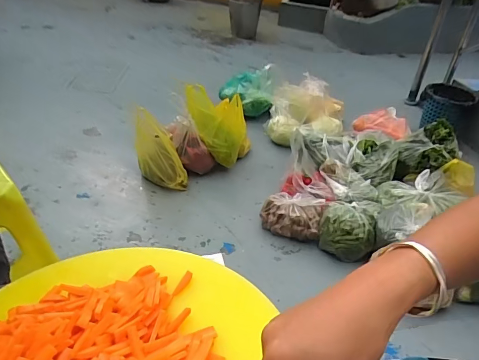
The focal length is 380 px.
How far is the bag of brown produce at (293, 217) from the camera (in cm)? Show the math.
Endpoints: (261, 208), (320, 222)
Physical span ~ 25.1 cm
Apparent span = sqrt((320 - 261)**2 + (222 - 208)**2) = 61 px
Distance from the camera = focal length * physical span / apparent span = 380 * 25.1 / 61 = 156.4 cm
